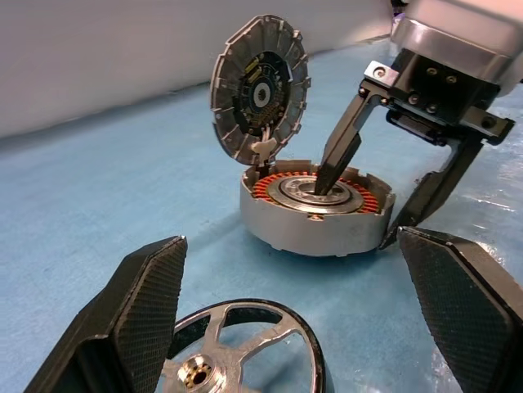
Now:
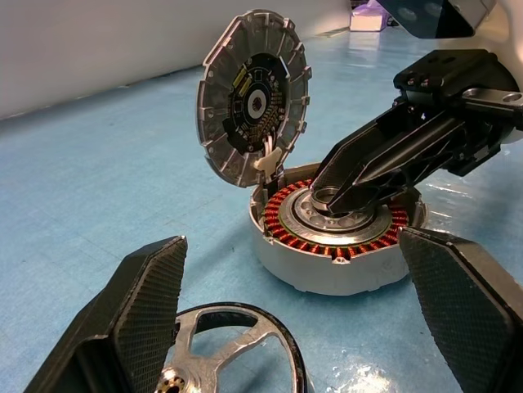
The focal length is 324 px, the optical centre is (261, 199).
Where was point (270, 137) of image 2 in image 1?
[268, 128]
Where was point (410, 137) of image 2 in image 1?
moved
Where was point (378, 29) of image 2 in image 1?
hidden
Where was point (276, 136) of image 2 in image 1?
[274, 128]
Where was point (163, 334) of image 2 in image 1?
on the gripper
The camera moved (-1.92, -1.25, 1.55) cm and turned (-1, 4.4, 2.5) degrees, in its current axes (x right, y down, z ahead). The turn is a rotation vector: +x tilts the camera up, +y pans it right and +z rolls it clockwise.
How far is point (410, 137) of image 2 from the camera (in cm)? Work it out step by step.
Match in image 1: it moved, so can't triangulate
Depth ≈ 15.6 cm
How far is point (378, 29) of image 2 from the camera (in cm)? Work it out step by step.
Match in image 1: hidden, so can't triangulate
Depth ≈ 89.7 cm
